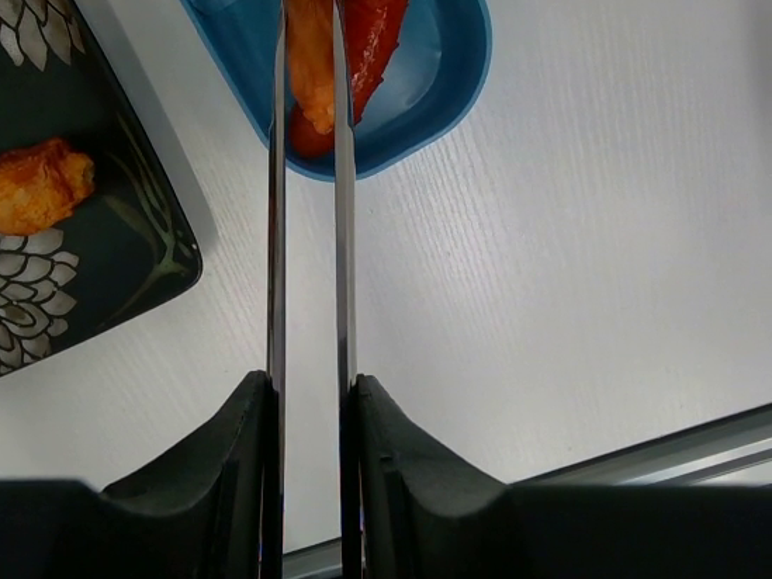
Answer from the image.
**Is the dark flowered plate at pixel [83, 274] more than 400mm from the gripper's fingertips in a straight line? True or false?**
False.

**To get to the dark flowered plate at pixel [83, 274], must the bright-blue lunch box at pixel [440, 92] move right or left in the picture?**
Left.

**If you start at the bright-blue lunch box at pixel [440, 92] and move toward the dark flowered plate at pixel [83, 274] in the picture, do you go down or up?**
Down.

